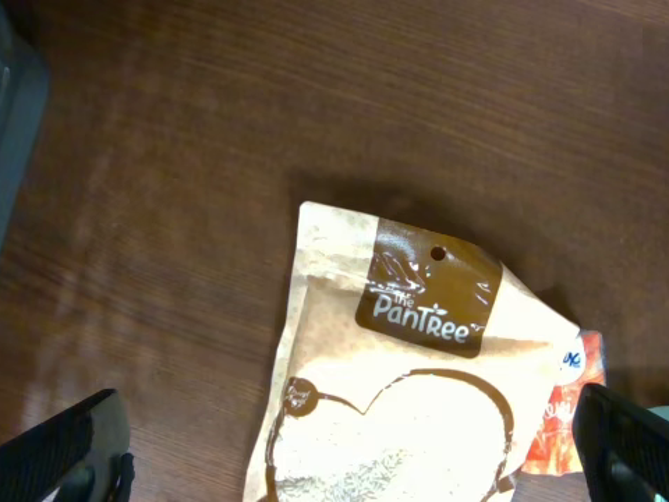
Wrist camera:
In the approach direction, what's the distance between the fingertips and the beige snack pouch (mm)?
Answer: about 128 mm
gripper to the beige snack pouch: go left or go right?
Answer: right
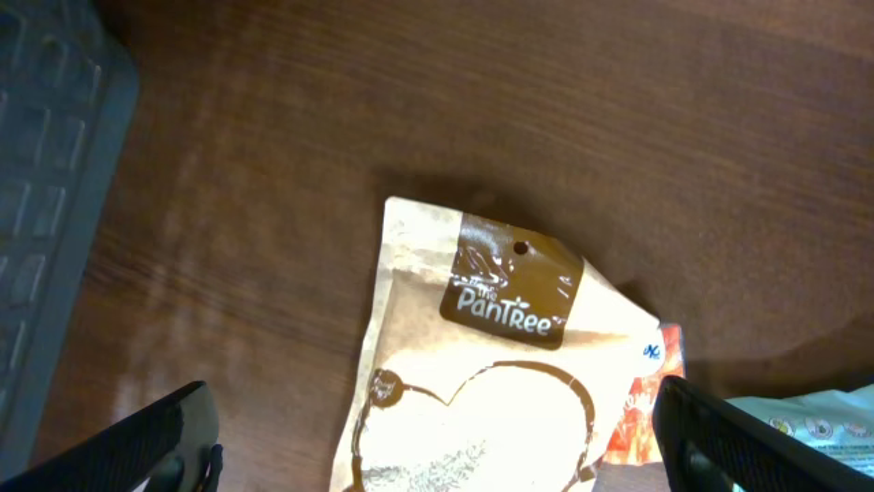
In the approach direction, what's the distance between the fingertips and the beige snack pouch (mm)?
Answer: about 127 mm
gripper to the beige snack pouch: go left or go right?
Answer: right
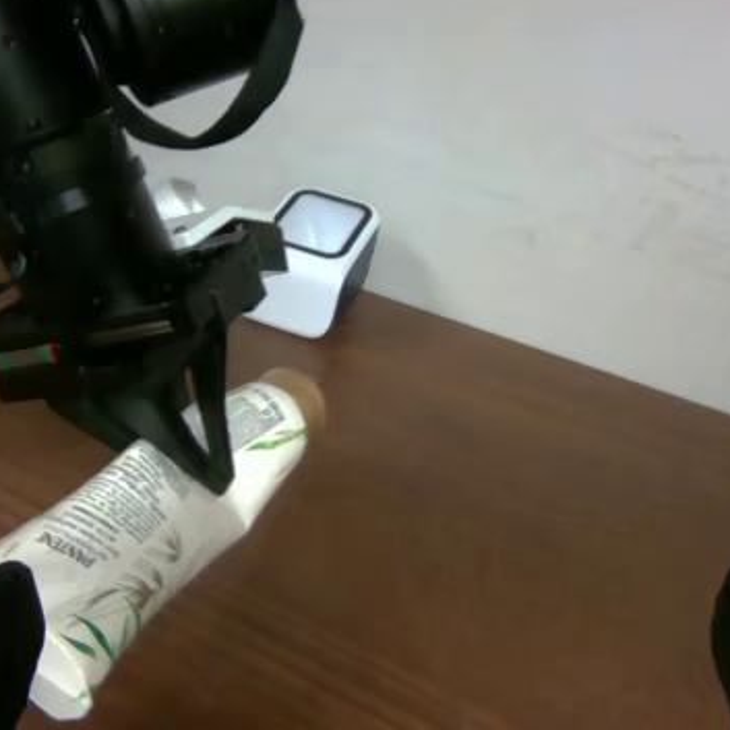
In the approach direction, what's the distance between the fingertips and the white tube (mm)?
Answer: about 122 mm
gripper to the white tube: go left or go right?
Answer: left
